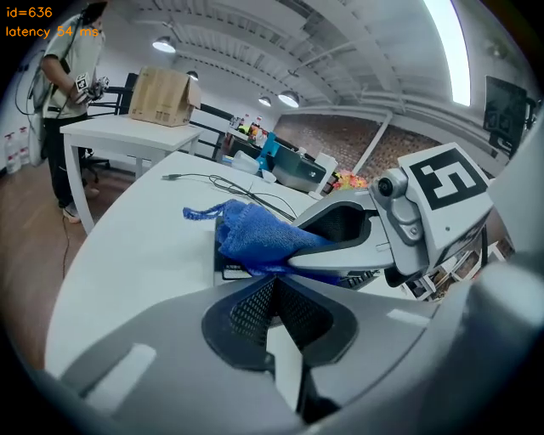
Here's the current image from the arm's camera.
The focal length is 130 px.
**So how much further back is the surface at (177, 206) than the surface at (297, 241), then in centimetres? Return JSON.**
{"answer_cm": 4.7}

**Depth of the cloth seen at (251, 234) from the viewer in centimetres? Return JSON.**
{"answer_cm": 10.2}

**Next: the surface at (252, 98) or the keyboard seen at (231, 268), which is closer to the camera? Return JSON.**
{"answer": "keyboard seen at (231, 268)"}

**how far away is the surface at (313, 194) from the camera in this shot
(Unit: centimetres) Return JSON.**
{"answer_cm": 57.7}

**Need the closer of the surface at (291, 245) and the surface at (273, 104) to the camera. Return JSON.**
{"answer": "surface at (291, 245)"}

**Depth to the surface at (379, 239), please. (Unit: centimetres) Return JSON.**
{"answer_cm": 9.1}

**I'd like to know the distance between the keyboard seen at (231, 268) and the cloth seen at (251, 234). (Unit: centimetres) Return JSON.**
{"answer_cm": 4.3}

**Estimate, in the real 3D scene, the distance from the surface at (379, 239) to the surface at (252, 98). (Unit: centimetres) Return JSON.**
{"answer_cm": 578.6}

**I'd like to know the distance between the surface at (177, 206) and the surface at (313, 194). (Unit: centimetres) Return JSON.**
{"answer_cm": 53.3}

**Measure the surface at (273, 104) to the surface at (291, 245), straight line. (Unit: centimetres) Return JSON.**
{"answer_cm": 608.6}

